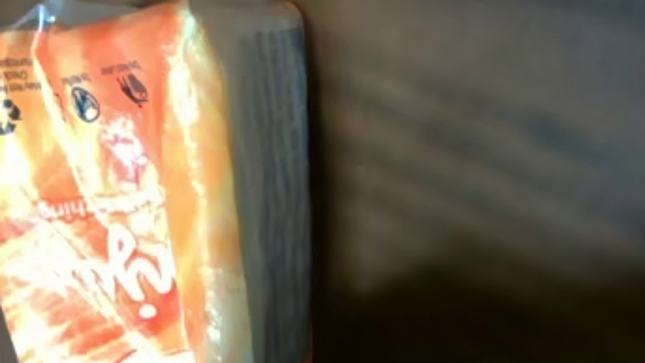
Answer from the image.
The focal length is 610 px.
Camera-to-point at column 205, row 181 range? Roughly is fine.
63 mm
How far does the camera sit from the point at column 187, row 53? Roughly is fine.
60 mm
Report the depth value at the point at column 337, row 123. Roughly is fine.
84 mm
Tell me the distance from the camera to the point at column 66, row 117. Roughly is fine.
72 mm
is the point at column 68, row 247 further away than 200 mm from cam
no
